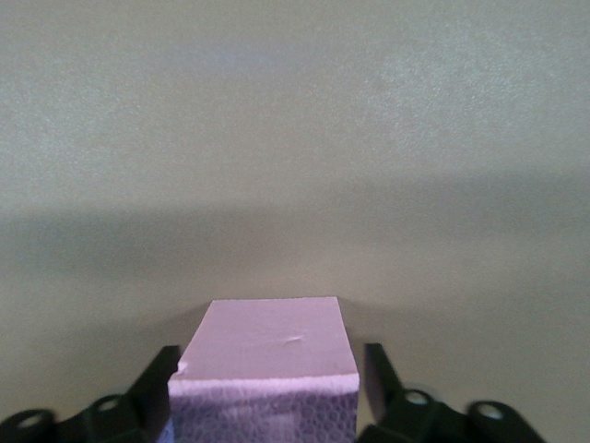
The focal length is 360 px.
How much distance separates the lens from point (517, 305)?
0.575 feet

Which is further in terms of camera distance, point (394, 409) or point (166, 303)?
point (166, 303)

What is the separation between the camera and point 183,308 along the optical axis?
0.568 feet

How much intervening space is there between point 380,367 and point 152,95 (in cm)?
14.7

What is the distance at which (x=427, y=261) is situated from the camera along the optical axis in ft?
0.56

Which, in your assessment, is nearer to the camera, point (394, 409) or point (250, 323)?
point (394, 409)

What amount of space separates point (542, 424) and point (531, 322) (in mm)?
58

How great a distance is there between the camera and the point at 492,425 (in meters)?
0.09

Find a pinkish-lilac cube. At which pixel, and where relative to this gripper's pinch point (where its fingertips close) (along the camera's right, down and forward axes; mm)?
(262,347), offset (-2, -16, -37)

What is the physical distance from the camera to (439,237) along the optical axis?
169mm

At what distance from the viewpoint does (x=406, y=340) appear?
17.7cm

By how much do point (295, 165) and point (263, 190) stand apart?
0.02 meters

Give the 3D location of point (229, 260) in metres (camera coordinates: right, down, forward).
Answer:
(-0.032, 0.018, 0.169)

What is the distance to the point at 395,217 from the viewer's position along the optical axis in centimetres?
16.7

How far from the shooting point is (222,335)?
0.14m

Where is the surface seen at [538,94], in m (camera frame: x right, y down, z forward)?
(0.109, -0.058, 0.159)

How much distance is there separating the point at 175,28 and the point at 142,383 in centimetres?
14.2

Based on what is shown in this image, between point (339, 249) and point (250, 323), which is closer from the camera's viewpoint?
point (250, 323)
